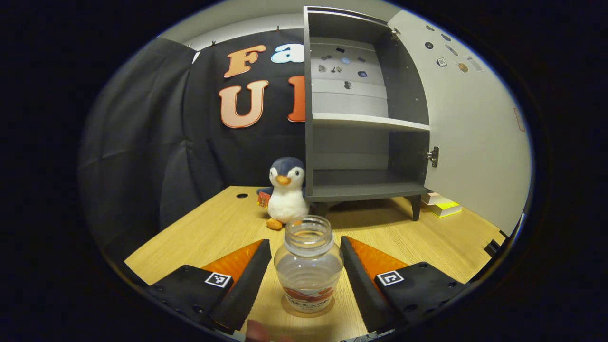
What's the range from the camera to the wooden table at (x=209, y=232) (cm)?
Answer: 36.8
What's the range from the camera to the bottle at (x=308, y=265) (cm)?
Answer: 10.4
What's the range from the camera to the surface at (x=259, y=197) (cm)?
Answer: 46.6
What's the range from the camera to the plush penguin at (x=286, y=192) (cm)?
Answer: 42.4
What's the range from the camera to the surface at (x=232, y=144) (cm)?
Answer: 81.4
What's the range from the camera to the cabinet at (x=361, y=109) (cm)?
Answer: 56.7
